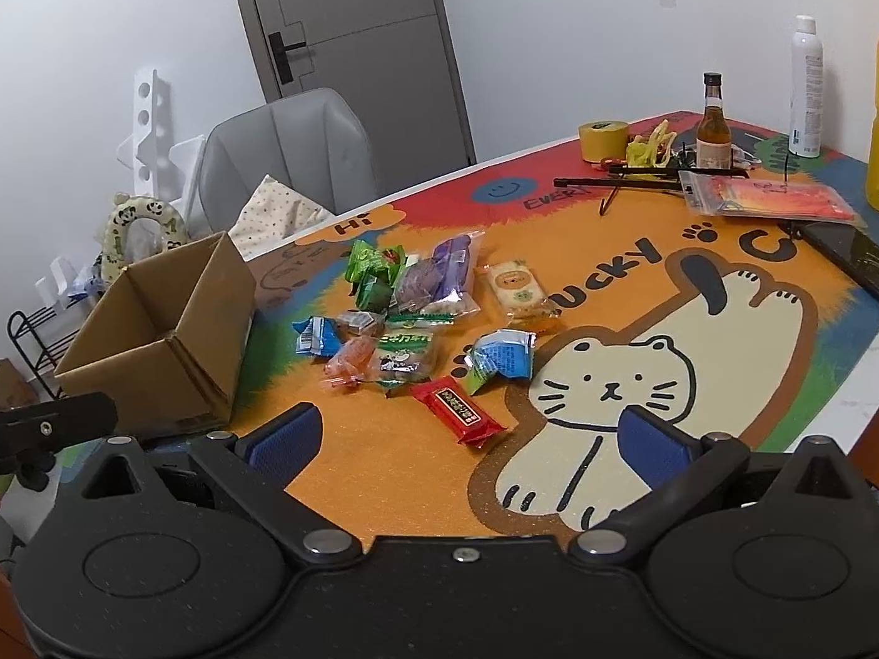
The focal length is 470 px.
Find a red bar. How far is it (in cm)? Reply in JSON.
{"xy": [458, 411], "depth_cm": 30.7}
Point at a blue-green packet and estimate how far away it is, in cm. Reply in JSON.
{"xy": [500, 361], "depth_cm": 33.3}
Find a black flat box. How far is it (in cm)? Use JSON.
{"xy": [866, 264], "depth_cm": 34.1}
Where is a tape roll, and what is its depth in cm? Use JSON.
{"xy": [603, 140], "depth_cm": 65.7}
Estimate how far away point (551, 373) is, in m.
0.35
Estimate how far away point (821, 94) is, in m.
0.53
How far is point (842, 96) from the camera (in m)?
0.55
